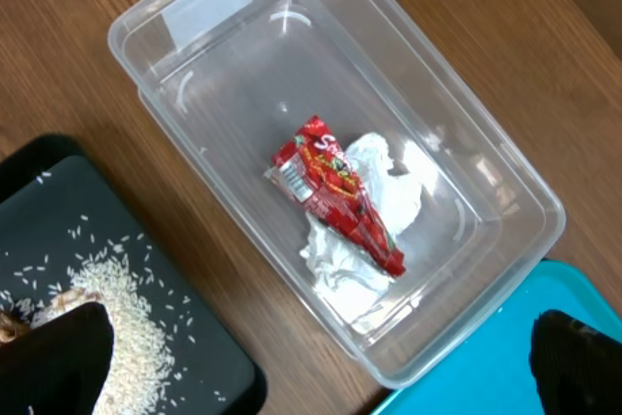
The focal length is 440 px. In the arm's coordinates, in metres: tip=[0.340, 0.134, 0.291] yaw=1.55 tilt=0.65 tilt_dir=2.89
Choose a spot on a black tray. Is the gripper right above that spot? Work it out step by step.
Black tray: pixel (14, 216)
Spot straight below the gripper: (263, 269)
Offset right in the image ≈ -0.206 m
Offset up in the image ≈ 0.042 m
Image right, in the arm's axes = (cos(yaw), sin(yaw)) = (cos(1.55), sin(1.55)) = (0.021, 1.000)
Image up, in the arm's axes = (-sin(yaw), cos(yaw)) = (-1.000, 0.021)
Move = offset right * image right + offset up * image up = -0.206 * (0.021, 1.000) + 0.042 * (-1.000, 0.021) = (-0.046, -0.205) m
Target = tip + move = (0.340, 0.134) + (-0.046, -0.205) = (0.294, -0.071) m
Length of the move = sqrt((-0.046)^2 + (-0.205)^2) = 0.210 m
Lined up (within 0.02 m)? 0.210 >= 0.02, so no
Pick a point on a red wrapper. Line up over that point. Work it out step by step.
Red wrapper: pixel (315, 175)
Spot straight below the gripper: (263, 269)
Offset right in the image ≈ 0.033 m
Offset up in the image ≈ 0.074 m
Image right, in the arm's axes = (cos(yaw), sin(yaw)) = (cos(1.55), sin(1.55)) = (0.021, 1.000)
Image up, in the arm's axes = (-sin(yaw), cos(yaw)) = (-1.000, 0.021)
Move = offset right * image right + offset up * image up = 0.033 * (0.021, 1.000) + 0.074 * (-1.000, 0.021) = (-0.073, 0.035) m
Target = tip + move = (0.340, 0.134) + (-0.073, 0.035) = (0.267, 0.169) m
Length of the move = sqrt((-0.073)^2 + 0.035^2) = 0.081 m
Lined up before moving (within 0.02 m)? 0.081 >= 0.02, so no
